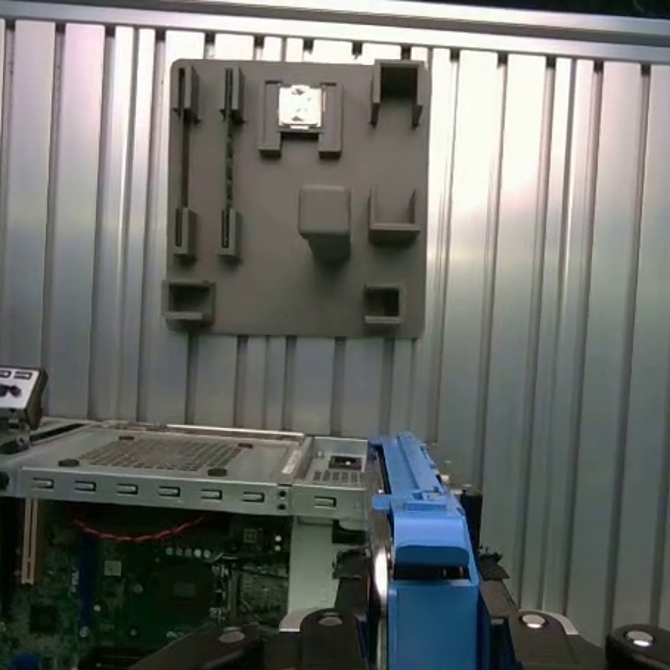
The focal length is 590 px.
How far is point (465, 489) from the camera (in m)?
0.318
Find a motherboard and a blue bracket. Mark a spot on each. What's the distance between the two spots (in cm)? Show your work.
Motherboard: pixel (118, 582), depth ≈ 45.9 cm
Blue bracket: pixel (434, 583), depth ≈ 13.5 cm
Offset in the image plane ≈ 24.9 cm
Depth offset = 45.9 - 13.5 = 32.4 cm
Straight-line distance = √(offset in the image plane² + depth offset²) = √(24.9² + 32.4²) = 40.9 cm
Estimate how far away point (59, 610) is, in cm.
45.8
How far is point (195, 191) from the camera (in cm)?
45.9
